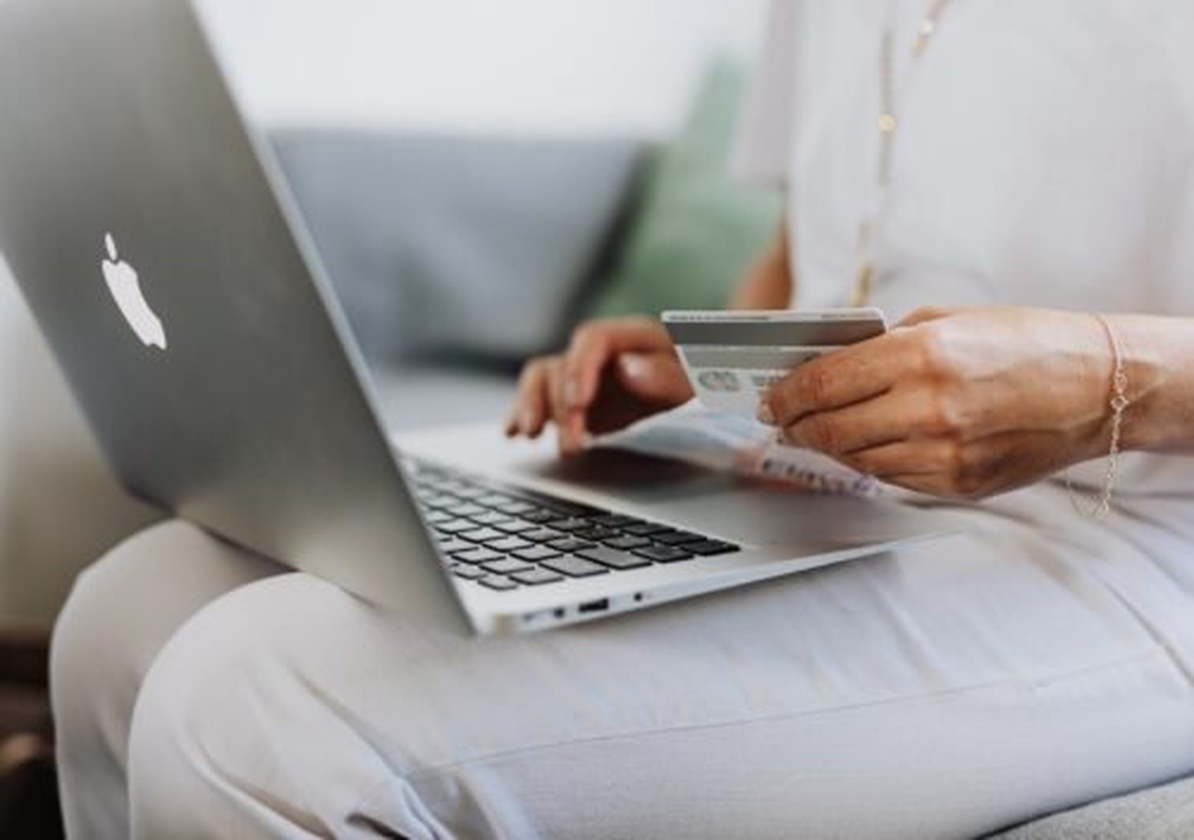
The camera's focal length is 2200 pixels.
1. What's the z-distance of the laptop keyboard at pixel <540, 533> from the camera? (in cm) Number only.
93.0
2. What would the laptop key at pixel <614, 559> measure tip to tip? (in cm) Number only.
2.9
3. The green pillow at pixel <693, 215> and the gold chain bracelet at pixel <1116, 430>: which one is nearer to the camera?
gold chain bracelet
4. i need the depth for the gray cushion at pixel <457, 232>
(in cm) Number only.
195.0
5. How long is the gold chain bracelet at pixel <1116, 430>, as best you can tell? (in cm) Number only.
8.1
